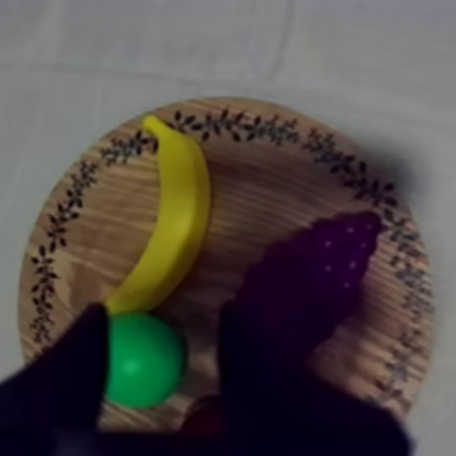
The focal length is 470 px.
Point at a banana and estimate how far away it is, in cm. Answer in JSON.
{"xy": [158, 273], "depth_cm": 30.6}
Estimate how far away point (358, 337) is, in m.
0.29
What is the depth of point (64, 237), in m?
0.36
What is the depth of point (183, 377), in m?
0.33
